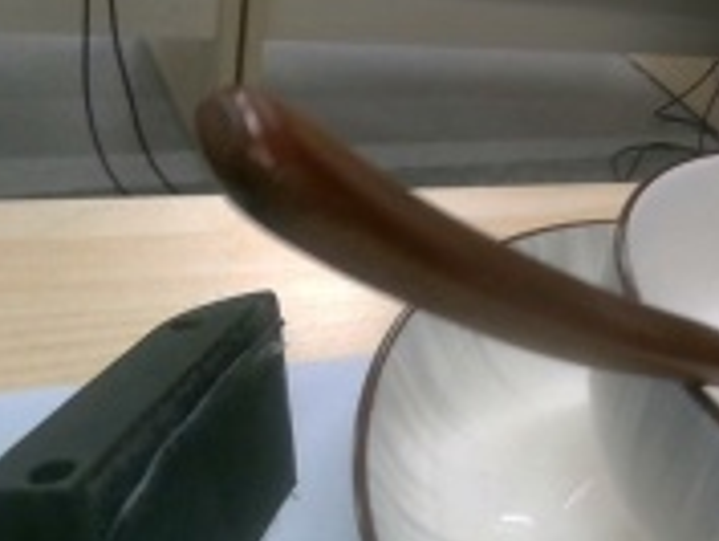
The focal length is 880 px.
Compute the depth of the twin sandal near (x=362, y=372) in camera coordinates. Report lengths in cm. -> I don't see a twin sandal.
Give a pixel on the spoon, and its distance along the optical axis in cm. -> (x=574, y=327), 9.5 cm
